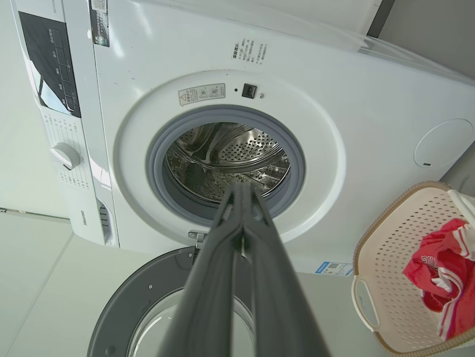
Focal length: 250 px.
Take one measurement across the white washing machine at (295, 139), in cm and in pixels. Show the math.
Physical size ≈ 82.1 cm
Edge pixels: (40, 109), (456, 158)
Size in pixels = √((456 - 40)² + (158 - 109)²) = 419 px
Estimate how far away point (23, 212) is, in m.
1.380
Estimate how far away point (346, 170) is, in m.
0.507
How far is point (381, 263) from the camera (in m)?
0.578
